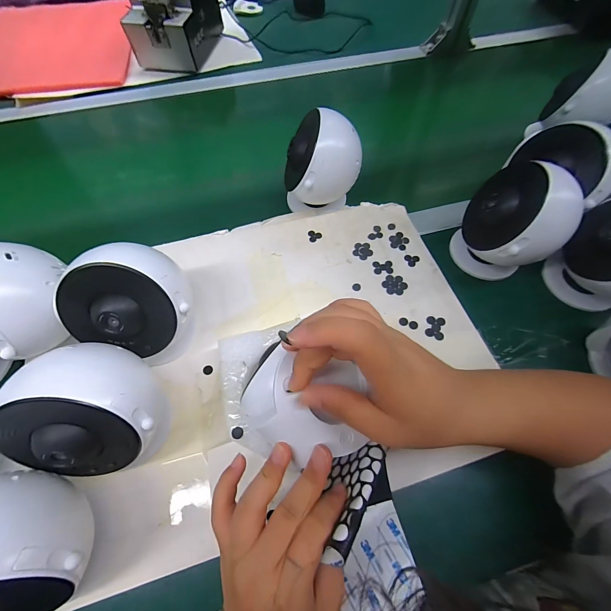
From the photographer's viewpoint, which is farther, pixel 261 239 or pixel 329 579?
pixel 261 239

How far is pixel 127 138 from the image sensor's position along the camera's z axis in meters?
1.054

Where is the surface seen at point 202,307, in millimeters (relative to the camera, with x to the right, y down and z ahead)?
(-123, 2, 358)

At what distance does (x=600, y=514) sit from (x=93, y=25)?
1.162m

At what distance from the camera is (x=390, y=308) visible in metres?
0.364

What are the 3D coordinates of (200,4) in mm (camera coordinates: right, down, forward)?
(-203, -586, 586)

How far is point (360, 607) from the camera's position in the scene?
22.9cm

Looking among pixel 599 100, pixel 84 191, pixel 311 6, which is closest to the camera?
pixel 599 100

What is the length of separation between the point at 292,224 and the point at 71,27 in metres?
0.794

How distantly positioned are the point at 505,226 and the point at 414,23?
647 mm

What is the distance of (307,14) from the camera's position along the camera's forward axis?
0.757 meters

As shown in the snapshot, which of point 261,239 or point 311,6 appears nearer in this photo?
point 261,239

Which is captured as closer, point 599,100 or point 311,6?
point 599,100

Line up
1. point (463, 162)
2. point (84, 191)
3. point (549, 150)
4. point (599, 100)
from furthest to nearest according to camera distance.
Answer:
point (463, 162) > point (84, 191) > point (599, 100) > point (549, 150)

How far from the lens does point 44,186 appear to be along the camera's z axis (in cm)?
104.0

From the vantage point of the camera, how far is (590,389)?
0.734 feet

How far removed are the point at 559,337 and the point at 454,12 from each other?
682 mm

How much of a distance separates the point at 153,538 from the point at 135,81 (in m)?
0.772

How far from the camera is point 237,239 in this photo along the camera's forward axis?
40.1cm

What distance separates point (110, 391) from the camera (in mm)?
217

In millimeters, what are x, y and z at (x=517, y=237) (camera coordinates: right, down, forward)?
(213, -68, 302)

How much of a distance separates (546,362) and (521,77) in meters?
1.229

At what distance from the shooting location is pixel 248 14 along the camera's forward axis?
2.492 feet
